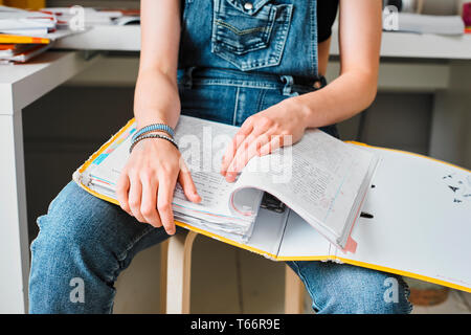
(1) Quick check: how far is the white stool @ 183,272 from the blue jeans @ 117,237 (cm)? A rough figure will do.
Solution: about 23 centimeters
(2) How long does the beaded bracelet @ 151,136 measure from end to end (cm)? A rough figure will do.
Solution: about 6 centimeters
